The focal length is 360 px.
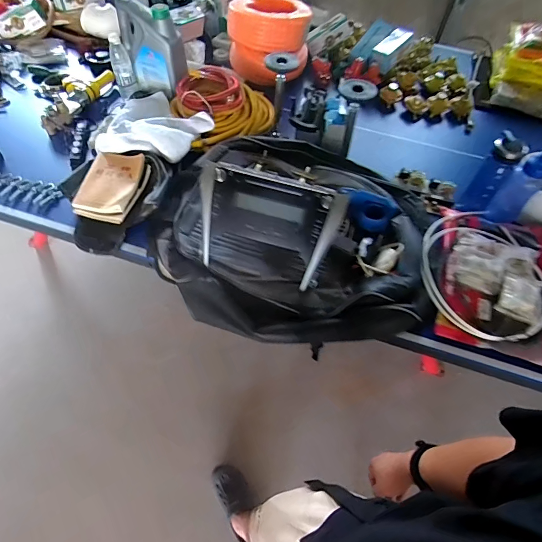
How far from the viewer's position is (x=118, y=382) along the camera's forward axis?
1.691 metres

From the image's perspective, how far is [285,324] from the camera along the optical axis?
0.827 meters

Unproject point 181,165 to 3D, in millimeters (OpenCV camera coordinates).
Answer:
(-275, -324, 1100)

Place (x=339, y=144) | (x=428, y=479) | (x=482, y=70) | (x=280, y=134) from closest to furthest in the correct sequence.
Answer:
1. (x=428, y=479)
2. (x=339, y=144)
3. (x=280, y=134)
4. (x=482, y=70)

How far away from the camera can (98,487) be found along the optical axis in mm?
1584

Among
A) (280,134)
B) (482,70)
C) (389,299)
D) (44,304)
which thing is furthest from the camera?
(44,304)

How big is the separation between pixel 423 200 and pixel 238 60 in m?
0.861

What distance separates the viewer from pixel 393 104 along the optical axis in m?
1.308

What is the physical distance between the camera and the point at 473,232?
969 millimetres

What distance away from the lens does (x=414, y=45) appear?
4.794 ft

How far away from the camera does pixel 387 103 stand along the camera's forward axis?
1298 millimetres

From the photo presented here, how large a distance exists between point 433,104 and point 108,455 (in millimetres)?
1984

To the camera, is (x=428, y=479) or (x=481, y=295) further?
(x=481, y=295)

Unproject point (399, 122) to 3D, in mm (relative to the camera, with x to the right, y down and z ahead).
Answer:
(477, -551, 1324)

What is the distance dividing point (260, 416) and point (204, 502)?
0.442m

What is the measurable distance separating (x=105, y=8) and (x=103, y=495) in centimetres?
203.9

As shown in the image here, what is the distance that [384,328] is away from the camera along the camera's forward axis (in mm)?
844

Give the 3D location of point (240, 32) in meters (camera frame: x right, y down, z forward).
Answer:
(-0.107, -0.835, 1.255)

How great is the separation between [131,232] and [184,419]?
106.2 centimetres

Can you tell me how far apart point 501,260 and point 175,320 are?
1319 millimetres

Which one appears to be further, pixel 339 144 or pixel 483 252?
pixel 339 144

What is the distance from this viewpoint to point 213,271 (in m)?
0.864

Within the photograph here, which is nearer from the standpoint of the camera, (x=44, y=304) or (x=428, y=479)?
(x=428, y=479)
